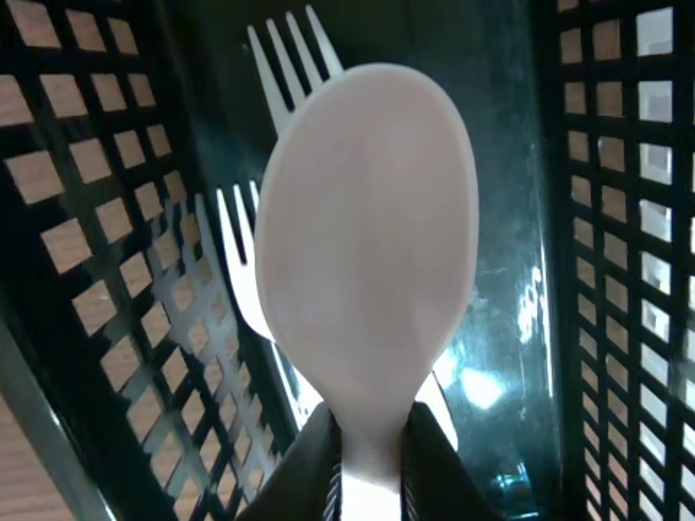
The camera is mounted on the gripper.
**Question:** point (x=168, y=272) further from lens than point (x=9, y=213)
**Answer:** yes

**Question:** Which is at a greater distance from the camera, point (x=493, y=277) or the black basket at (x=624, y=216)?
**Answer:** point (x=493, y=277)

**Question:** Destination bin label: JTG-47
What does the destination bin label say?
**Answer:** The destination bin label says JTG-47.

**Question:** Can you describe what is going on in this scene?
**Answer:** A gripper with dark fingers is holding a pale plastic spoon close to the camera. Below it, white plastic forks lie in a dark container with grid-patterned sides. A light wood-toned surface shows through the gaps on the left.

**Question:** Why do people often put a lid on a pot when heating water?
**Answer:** A lid keeps heat in, so the water boils sooner.

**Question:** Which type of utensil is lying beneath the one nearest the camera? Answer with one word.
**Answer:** Forks

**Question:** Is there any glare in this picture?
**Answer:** Yes, there is a bright patch of glare on the shiny dark surface to the right of centre.

